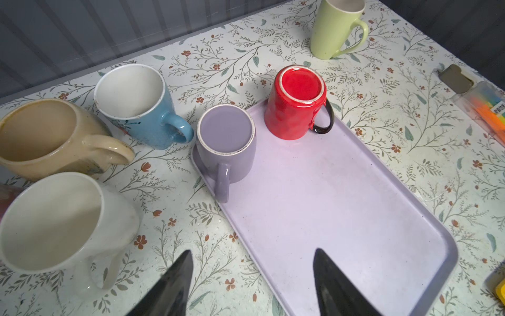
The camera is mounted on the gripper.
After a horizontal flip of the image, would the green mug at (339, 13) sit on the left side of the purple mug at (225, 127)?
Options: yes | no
yes
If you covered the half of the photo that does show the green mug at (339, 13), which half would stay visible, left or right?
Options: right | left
left
